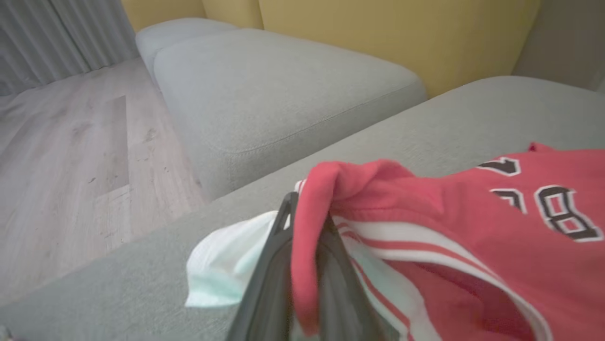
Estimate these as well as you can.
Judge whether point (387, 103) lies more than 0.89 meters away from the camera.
no
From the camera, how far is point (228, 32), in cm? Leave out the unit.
105.0
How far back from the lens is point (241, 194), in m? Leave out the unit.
0.272
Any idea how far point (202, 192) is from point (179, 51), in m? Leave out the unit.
0.580
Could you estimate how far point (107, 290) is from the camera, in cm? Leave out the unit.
18.9
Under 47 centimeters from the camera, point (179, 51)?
no
